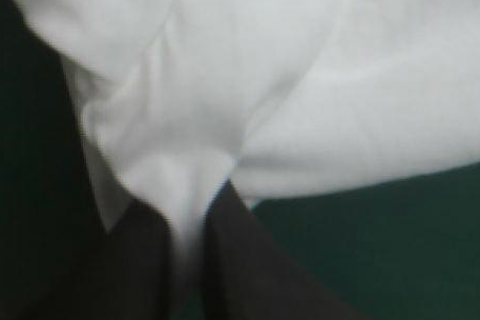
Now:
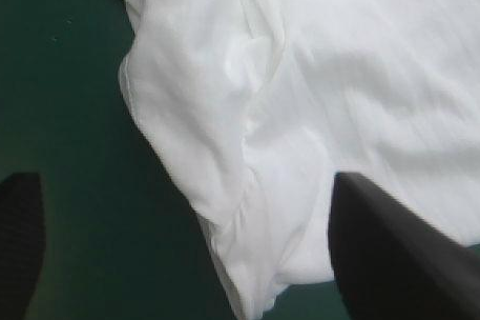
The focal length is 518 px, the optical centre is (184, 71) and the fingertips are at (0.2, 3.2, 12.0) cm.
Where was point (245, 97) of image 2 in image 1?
out of view
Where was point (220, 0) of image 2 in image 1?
out of view
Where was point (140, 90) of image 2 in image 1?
out of view
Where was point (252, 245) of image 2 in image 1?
[189, 119]
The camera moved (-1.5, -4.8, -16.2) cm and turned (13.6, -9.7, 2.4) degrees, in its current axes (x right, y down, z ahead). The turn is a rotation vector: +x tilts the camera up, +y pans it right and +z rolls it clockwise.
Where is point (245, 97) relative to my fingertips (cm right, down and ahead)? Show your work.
Same point in image 1: out of view, so can't triangulate
Estimated depth ~ 27.5 cm
Right of the camera = (x - centre x) * depth / focal length = (245 - 184) * 27.5 / 518 = 3.2 cm
Down from the camera = (y - centre y) * depth / focal length = (97 - 71) * 27.5 / 518 = 1.4 cm
From the fingertips = (right, down, depth) - fingertips = (3.2, 1.4, 27.5) - (0.2, 3.2, 12.0) = (3.0, -1.8, 15.5) cm
Would closing now pinch that exact spot? no
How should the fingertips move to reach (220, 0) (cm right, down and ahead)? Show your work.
Same point in image 1: out of view, so can't triangulate
Estimated depth ~ 28.1 cm
Right of the camera = (x - centre x) * depth / focal length = (220 - 184) * 28.1 / 518 = 2.0 cm
Down from the camera = (y - centre y) * depth / focal length = (0 - 71) * 28.1 / 518 = -3.9 cm
From the fingertips = (right, down, depth) - fingertips = (2.0, -3.9, 28.1) - (0.2, 3.2, 12.0) = (1.8, -7.1, 16.1) cm
Would closing now pinch that exact spot? no
